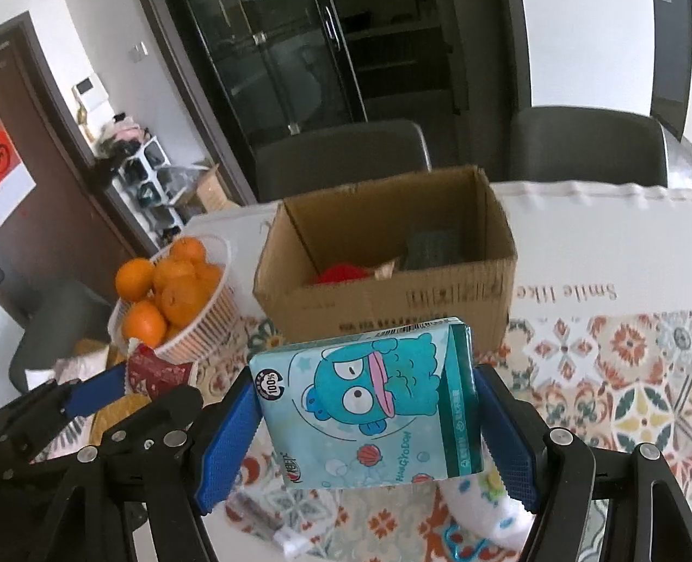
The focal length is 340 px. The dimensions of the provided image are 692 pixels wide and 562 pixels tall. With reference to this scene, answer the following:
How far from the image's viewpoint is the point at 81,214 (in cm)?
149.9

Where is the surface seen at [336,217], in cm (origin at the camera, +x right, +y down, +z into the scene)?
(-1.2, -7.6, 39.7)

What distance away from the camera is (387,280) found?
261 mm

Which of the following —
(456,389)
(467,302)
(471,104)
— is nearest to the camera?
(456,389)

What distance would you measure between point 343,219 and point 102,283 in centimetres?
195.5

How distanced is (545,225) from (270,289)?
16.13 inches

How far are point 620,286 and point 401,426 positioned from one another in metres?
0.42

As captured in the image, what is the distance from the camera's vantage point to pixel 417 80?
105.21 inches

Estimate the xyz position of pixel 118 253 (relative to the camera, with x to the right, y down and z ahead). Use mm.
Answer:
(-1452, -175, 1780)

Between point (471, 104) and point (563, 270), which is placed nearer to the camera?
point (563, 270)

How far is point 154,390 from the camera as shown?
13.8cm

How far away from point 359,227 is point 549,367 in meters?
0.28

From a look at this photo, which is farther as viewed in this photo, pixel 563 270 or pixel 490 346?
pixel 563 270

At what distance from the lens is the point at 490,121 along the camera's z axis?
54.49 inches

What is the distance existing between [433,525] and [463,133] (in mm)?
1661

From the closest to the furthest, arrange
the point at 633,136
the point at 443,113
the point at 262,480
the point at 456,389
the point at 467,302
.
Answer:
the point at 456,389 → the point at 467,302 → the point at 262,480 → the point at 633,136 → the point at 443,113

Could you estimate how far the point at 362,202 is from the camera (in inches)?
14.93

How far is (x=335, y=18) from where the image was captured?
1.07 metres

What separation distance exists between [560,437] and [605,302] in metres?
0.38

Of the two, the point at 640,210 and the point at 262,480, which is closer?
the point at 262,480

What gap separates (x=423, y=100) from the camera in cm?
276.6

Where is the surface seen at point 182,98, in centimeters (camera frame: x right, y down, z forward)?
(-83.7, -91.0, 136.4)

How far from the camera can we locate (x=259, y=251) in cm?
60.2
